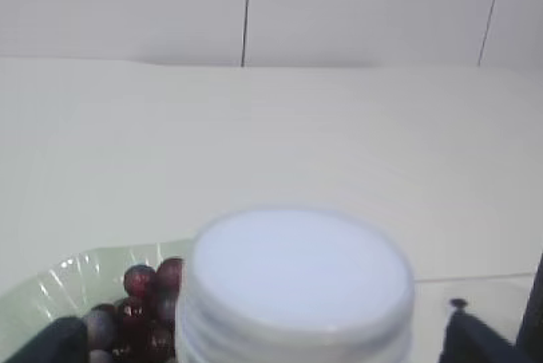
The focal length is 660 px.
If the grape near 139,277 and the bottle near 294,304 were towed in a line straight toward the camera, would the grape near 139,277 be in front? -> no
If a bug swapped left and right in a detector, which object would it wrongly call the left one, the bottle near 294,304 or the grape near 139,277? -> the bottle
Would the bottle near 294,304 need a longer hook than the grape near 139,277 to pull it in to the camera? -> no
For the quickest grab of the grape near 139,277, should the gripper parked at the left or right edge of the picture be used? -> left
